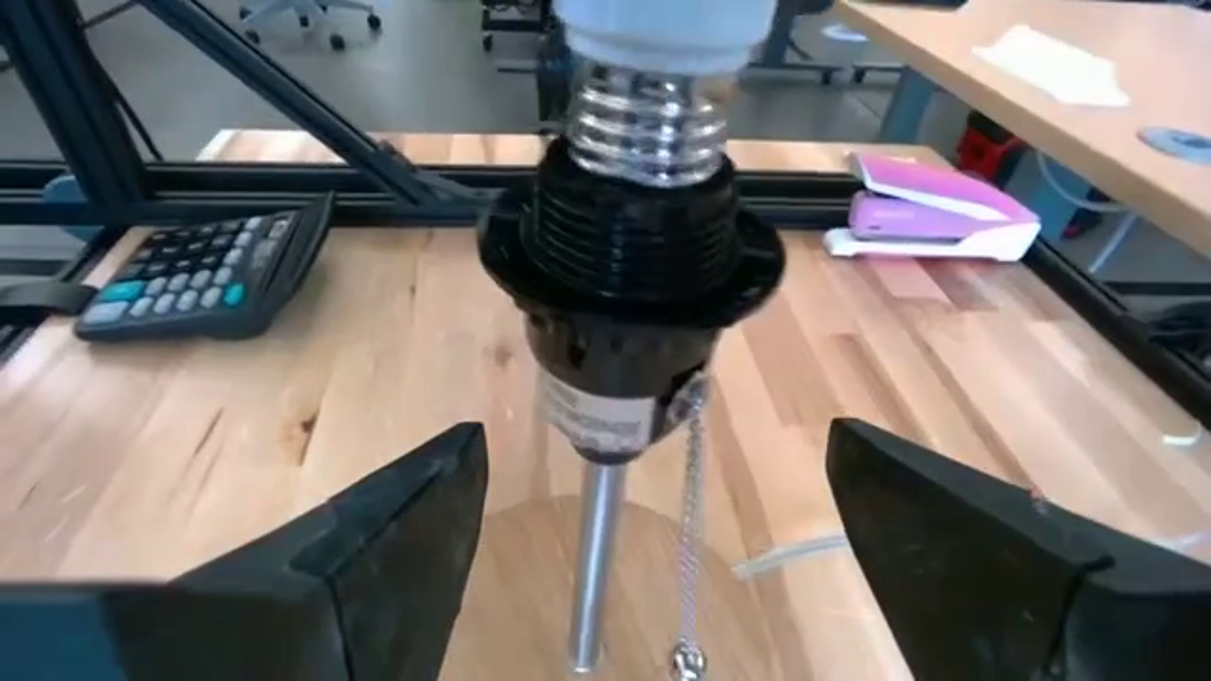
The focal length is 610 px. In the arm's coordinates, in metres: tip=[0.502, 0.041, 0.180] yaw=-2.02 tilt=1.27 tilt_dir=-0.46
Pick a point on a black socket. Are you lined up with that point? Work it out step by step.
Black socket: pixel (629, 267)
Going straight down, the gripper lands: below the image
Gap right in the image ≈ -0.008 m
Gap up in the image ≈ 0.012 m
Image right, in the arm's axes = (cos(yaw), sin(yaw)) = (cos(-2.02), sin(-2.02)) = (-0.434, -0.901)
Image up, in the arm's axes = (-sin(yaw), cos(yaw)) = (0.901, -0.434)
Move = gap right · image right + gap up · image up = -0.008 · (-0.434, -0.901) + 0.012 · (0.901, -0.434) = (0.014, 0.002) m
Goal = tip + move = (0.502, 0.041) + (0.014, 0.002) = (0.516, 0.043) m
Length of the move = √(0.014² + 0.002²) = 0.014 m
Lined up (within 0.02 m)? 0.014 < 0.02, so yes
